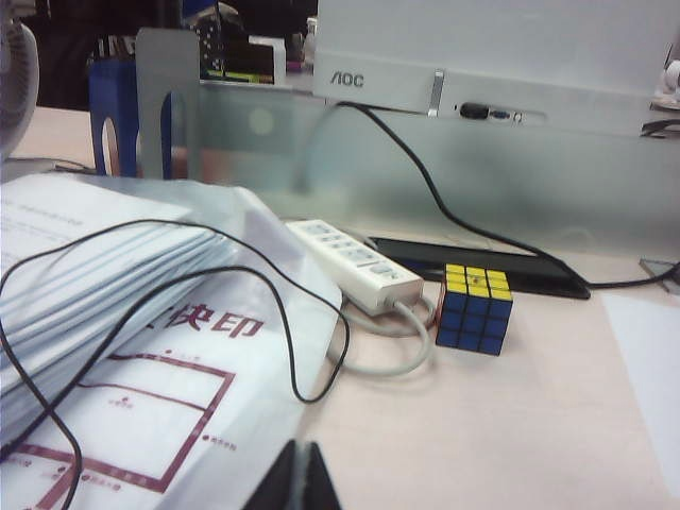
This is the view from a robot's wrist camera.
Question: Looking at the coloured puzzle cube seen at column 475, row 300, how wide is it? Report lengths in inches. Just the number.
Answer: 2.4

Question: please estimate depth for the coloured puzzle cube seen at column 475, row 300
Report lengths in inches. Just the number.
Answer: 16.3

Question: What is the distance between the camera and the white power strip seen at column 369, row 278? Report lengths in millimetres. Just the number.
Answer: 454

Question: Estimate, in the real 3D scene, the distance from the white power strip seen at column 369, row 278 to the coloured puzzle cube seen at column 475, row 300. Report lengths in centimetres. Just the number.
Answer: 9.9

